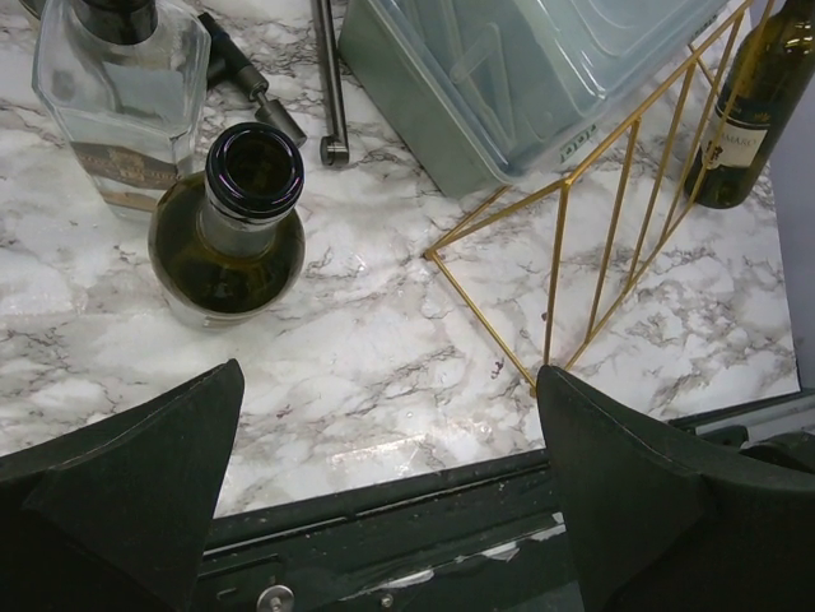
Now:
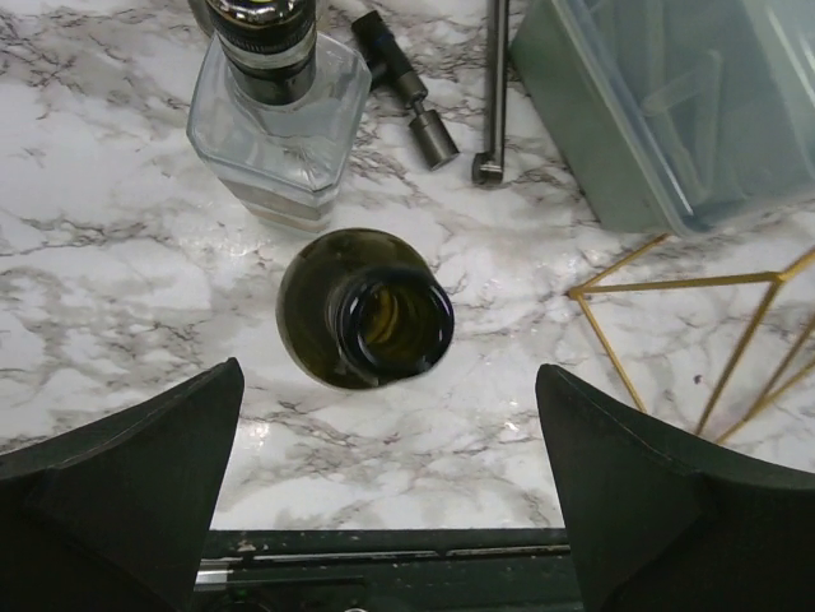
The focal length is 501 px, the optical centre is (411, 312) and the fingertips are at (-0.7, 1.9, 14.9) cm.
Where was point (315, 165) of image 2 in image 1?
[169, 116]
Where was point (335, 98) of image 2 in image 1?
[179, 52]
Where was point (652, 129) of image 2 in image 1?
[462, 94]
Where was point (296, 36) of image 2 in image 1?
out of view
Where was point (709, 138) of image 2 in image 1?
[505, 94]
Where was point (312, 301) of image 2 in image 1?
[183, 232]
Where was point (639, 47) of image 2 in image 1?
[439, 27]
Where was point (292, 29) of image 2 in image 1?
out of view
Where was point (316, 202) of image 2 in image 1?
[174, 154]
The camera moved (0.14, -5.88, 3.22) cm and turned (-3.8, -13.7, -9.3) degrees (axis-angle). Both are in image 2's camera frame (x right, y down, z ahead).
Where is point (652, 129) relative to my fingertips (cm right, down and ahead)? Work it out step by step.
Match in image 1: (462, 94)
Lens distortion: small
Without the rotation = (462, 94) rotated by (3.8, 13.7, 9.3) degrees = (634, 60)
Disparity in y = 60 − 129 = -69 px
Pixels from centre = 60 − 312 = -252 px
Depth = (focal length × move down − pixels from centre × move ahead) ÷ disparity = (501 × (-5.88) − (-252) × 3.22) ÷ (-69) = (-2945.88 − (-811.44)) ÷ (-69) = -2134.44 ÷ (-69) = 30.9 cm
Right of the camera ≈ 15.1 cm
Down from the camera ≈ -11.4 cm
From the fingertips = (right, down, depth) − fingertips = (15.1, -11.4, 30.9) − (-0.7, 1.9, 14.9) = (15.8, -13.3, 16.0) cm
Between the fingers? no
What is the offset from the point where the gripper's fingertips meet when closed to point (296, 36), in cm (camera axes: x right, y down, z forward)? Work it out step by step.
Match in image 1: out of view, so can't triangulate
Depth ≈ 13.4 cm
Right of the camera = (x − centre x) × depth ÷ focal length = (296 − 411) × 13.4 ÷ 501 = -3.1 cm
Down from the camera = (y − centre y) × depth ÷ focal length = (36 − 312) × 13.4 ÷ 501 = -7.4 cm
From the fingertips = (right, down, depth) − fingertips = (-3.1, -7.4, 13.4) − (-0.7, 1.9, 14.9) = (-2.4, -9.3, -1.5) cm
Between the fingers? no
